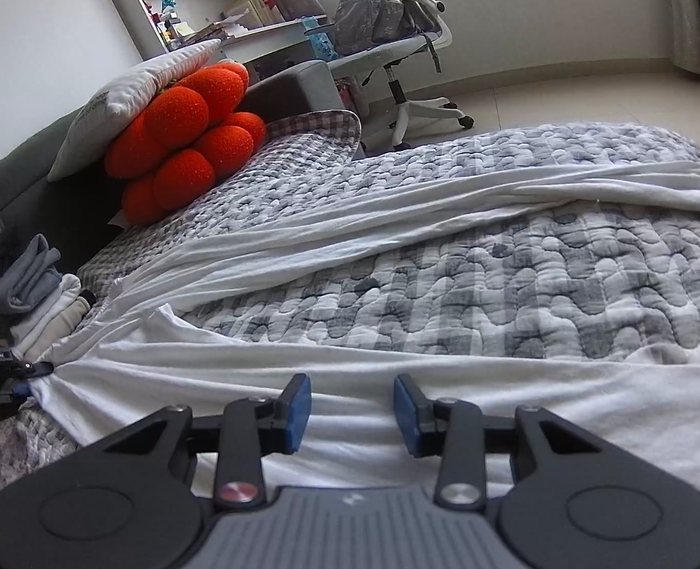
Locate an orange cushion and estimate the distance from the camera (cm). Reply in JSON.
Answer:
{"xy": [185, 132], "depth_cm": 62.9}

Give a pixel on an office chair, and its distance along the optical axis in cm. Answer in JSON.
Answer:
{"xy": [394, 56], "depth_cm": 125.6}

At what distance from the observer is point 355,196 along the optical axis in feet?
1.04

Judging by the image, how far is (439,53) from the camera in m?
1.83

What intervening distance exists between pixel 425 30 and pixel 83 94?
1.36 meters

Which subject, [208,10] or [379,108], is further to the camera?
[379,108]

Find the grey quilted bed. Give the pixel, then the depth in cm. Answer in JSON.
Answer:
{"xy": [526, 280], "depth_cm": 18.1}

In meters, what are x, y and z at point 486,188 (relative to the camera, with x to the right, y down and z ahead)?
(0.096, -0.068, 0.248)

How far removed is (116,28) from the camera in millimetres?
1053

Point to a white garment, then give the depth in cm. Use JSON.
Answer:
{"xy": [450, 382], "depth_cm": 15.5}

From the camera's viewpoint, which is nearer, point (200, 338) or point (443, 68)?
point (200, 338)

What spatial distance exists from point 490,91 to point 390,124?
24.99 inches

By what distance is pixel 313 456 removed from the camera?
0.14 m

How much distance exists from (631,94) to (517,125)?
0.69 m

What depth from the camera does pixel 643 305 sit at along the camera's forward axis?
0.14 metres

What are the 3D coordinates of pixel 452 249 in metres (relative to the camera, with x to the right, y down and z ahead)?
(0.062, -0.022, 0.225)

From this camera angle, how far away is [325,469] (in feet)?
0.45

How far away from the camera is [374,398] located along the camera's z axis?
164mm

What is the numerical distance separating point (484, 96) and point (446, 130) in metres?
0.51

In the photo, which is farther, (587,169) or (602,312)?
(587,169)

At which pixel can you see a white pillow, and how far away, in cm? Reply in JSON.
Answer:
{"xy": [134, 92], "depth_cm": 57.0}

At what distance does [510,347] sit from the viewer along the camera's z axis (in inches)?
6.15
